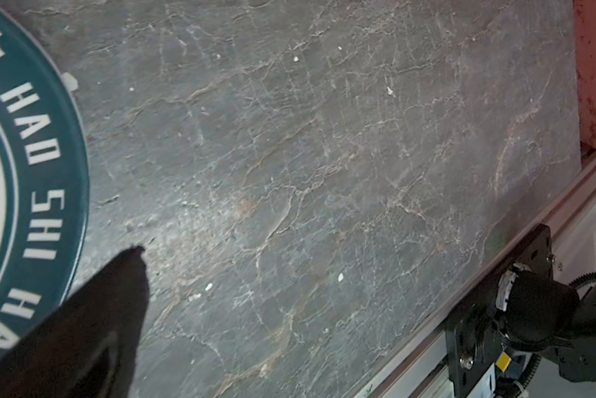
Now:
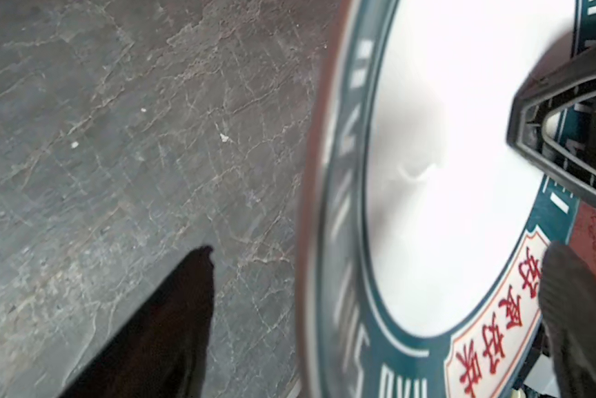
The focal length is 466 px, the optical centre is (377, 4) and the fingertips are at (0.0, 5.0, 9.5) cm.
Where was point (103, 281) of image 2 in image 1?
[299, 172]
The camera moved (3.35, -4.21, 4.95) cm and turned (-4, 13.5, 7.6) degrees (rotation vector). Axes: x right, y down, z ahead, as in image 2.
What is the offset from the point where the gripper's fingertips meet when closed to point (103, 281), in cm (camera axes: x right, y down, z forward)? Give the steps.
In image 1: (299, 172)
Lens distortion: small
With the camera's turn undone = (299, 172) rotated by (4, -13.5, -7.6) degrees = (205, 162)
Shift in y = 162 - 281 = -119 px
Pixels from centre = 162 - 4 = 158 px
Depth = (focal length · move down - pixels from centre · move ahead) / shift = (466 · (-4.21) - 158 · 4.95) / (-119) = (-1961.86 - 782.1) / (-119) = -2743.96 / (-119) = 23.1 cm
Right of the camera ≈ -13.7 cm
Down from the camera ≈ 12.9 cm
From the fingertips = (right, down, depth) - fingertips = (-13.7, 12.9, 23.1) - (0.0, 5.0, 9.5) = (-13.7, 7.9, 13.6) cm
Between the fingers? no
